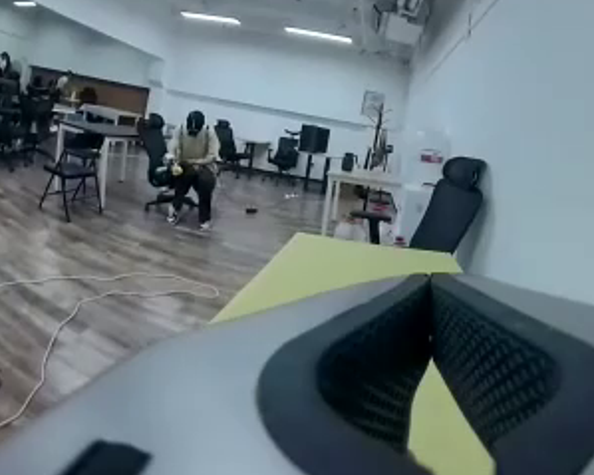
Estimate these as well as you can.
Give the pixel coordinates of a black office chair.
457,199
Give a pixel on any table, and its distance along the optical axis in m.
322,269, 0.94 m
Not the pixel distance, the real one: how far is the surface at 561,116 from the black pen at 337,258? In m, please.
I can't tell, because I don't see any black pen.
